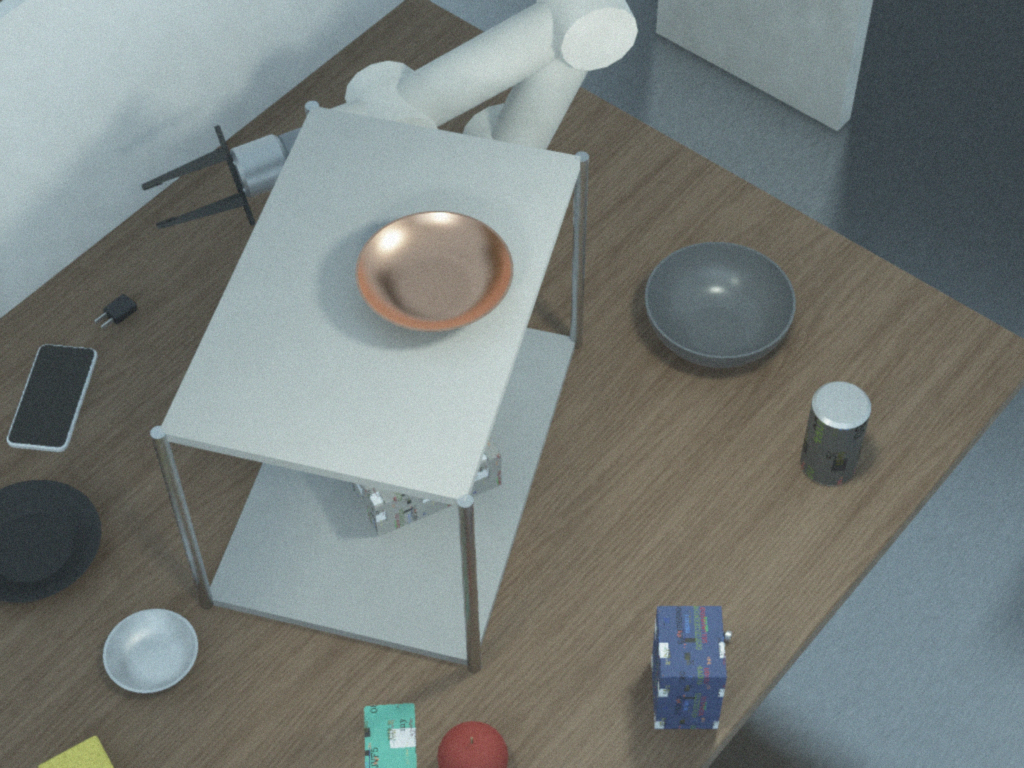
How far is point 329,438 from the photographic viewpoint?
1771mm

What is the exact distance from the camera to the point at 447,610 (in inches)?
79.56

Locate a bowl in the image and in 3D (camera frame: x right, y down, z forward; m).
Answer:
(150,650), at (-0.396, 0.292, 2.004)

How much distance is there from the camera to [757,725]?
2.676 m

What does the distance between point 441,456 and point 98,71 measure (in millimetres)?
757

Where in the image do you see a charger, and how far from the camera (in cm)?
(118, 310), 227.6 cm

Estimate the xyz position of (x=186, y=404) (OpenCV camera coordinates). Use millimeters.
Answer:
(-320, 20, 1797)

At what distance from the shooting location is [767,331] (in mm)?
2247

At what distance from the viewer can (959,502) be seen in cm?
290.4

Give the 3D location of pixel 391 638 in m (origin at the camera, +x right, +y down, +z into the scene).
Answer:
(-0.132, 0.279, 2.001)

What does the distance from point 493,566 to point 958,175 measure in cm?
162.9

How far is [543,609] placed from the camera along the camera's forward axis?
2035mm

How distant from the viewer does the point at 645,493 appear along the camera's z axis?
2.125 meters

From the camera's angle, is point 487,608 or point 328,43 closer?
point 487,608

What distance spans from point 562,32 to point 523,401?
0.437 meters

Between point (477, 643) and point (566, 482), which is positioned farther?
point (566, 482)

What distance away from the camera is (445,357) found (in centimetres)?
182.8

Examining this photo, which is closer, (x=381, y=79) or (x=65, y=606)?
(x=65, y=606)

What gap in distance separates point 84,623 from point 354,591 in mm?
301
